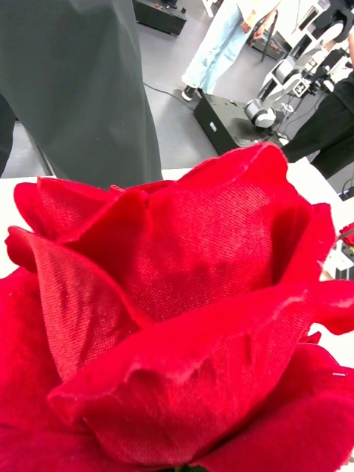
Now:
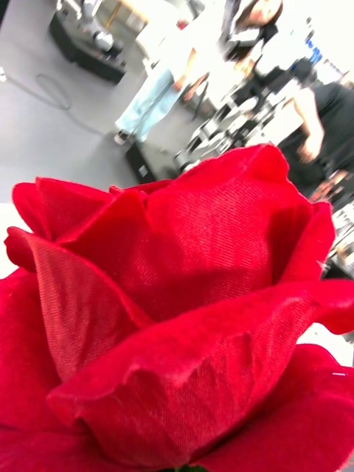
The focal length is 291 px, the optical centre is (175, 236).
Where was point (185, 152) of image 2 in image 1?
[257, 100]
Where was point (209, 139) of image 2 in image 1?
[283, 82]
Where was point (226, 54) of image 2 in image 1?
out of view
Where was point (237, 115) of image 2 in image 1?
[316, 49]
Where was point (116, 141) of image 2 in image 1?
[184, 98]
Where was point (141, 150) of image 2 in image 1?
[210, 104]
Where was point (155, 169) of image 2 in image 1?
[225, 123]
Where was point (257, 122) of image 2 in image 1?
[343, 52]
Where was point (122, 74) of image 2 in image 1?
[183, 23]
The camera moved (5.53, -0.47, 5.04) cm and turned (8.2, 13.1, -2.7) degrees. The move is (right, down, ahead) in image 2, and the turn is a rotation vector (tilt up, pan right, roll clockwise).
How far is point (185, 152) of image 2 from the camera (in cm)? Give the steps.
In image 1: (257, 100)
Lens distortion: small
Corrected for the turn = (257, 100) rotated by (-8.2, -13.1, 2.7) degrees = (191, 154)
Disparity in x = 191 − 185 = 6 px, too small to triangulate
Depth ≈ 248.0 cm
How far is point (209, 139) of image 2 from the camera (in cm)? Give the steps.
In image 1: (283, 82)
Lens distortion: small
Corrected for the turn = (283, 82) rotated by (-8.2, -13.1, 2.7) degrees = (213, 142)
Disparity in x = 213 − 209 = 4 px, too small to triangulate
Depth ≈ 234.6 cm
